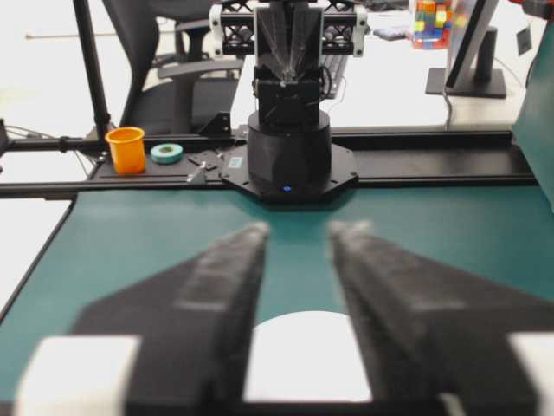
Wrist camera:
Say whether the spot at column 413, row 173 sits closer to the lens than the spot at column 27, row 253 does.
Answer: No
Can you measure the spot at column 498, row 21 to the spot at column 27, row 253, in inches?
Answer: 52.0
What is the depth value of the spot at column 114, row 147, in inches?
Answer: 32.8
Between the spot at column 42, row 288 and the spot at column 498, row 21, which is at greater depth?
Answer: spot at column 498, row 21
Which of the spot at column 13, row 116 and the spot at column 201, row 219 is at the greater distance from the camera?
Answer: spot at column 13, row 116
